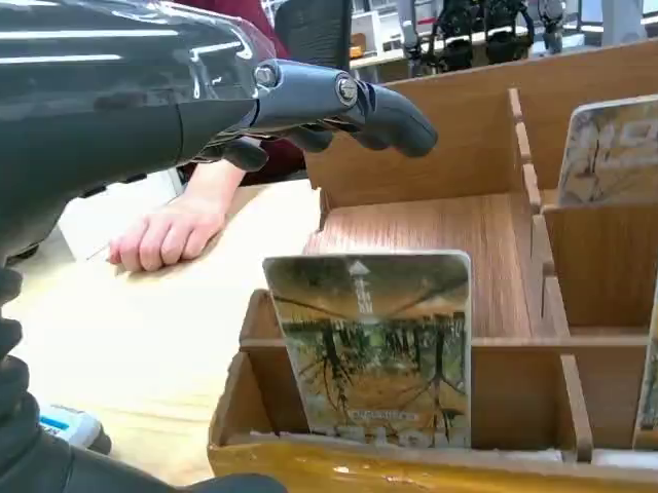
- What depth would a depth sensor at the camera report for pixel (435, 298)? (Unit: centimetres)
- ~11.2 centimetres
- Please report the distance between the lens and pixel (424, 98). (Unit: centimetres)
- ~20.5 centimetres
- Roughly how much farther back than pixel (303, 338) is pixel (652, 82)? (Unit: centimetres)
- ~5.5 centimetres
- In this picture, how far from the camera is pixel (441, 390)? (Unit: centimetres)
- ~12.9 centimetres
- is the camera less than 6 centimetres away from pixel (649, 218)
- No
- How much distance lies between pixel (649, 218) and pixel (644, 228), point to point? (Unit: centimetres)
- ~0.4 centimetres
